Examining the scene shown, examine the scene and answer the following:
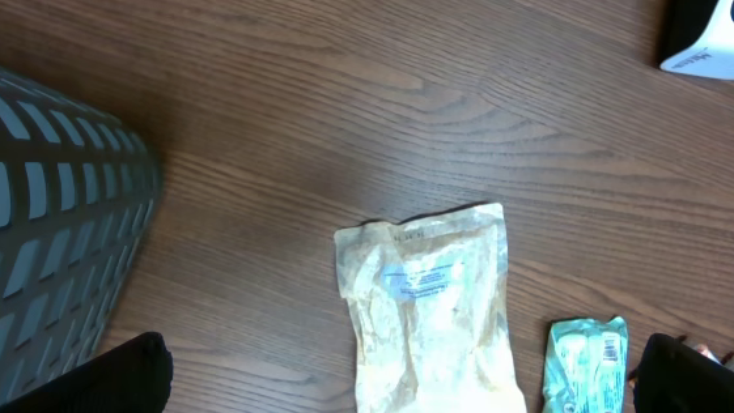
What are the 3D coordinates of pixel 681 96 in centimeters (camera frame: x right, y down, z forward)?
(28.7, -10.1, 37.3)

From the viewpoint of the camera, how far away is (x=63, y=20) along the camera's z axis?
1.148 ft

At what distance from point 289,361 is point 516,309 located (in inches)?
8.49

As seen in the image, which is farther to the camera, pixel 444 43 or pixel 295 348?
pixel 295 348

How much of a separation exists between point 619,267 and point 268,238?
327 mm

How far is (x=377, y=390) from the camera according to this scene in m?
0.377

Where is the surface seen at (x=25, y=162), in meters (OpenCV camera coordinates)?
(-0.135, -0.017, 0.173)

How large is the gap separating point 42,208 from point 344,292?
231 millimetres

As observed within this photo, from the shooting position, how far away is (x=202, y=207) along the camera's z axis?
0.371 metres

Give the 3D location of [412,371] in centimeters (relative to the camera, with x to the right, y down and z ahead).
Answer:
(4.0, 14.5, 36.9)

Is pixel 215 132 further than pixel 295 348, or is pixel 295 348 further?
pixel 295 348

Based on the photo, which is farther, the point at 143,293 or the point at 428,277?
the point at 143,293

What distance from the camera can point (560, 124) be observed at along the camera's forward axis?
37.2cm

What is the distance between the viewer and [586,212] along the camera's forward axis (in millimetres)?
383

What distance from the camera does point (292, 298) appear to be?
1.260ft

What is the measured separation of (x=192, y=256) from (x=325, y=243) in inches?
4.54

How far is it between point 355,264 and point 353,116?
0.126 meters

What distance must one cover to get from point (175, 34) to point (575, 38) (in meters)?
0.339

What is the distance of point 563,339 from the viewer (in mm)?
374

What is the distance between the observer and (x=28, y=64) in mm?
353

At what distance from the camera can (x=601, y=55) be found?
366mm
